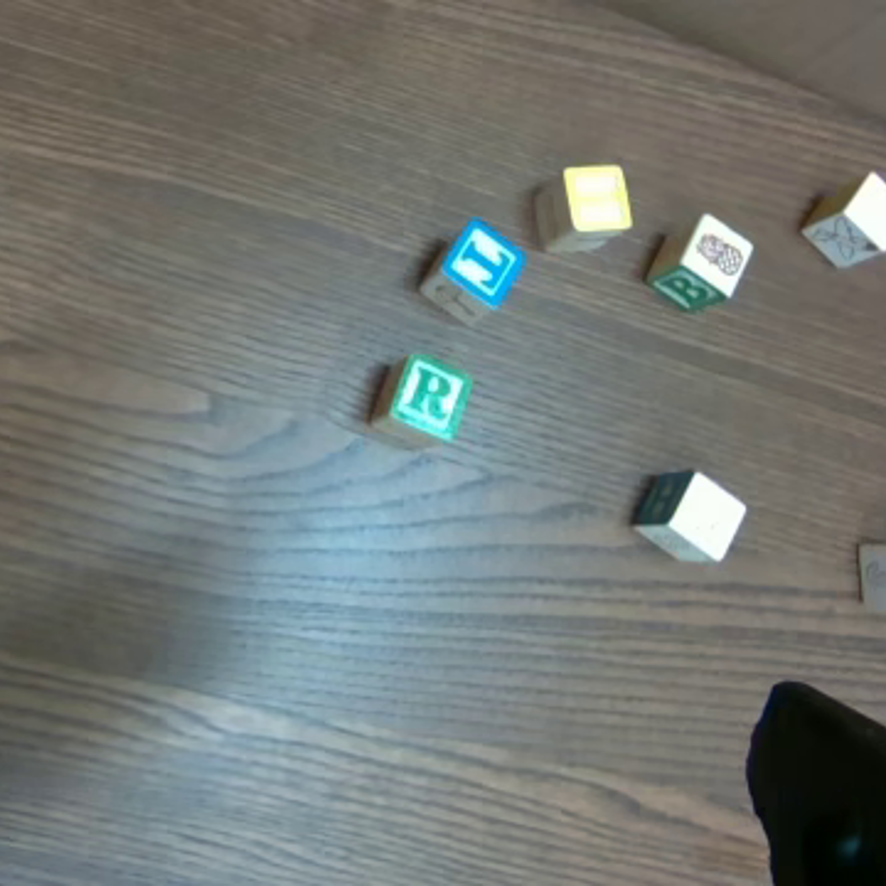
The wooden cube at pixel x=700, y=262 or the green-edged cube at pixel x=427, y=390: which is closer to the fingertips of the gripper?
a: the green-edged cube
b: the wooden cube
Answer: a: the green-edged cube
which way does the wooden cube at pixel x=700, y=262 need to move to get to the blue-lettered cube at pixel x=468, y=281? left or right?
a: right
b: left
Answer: b: left
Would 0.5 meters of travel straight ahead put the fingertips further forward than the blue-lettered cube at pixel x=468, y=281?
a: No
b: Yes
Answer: b: Yes
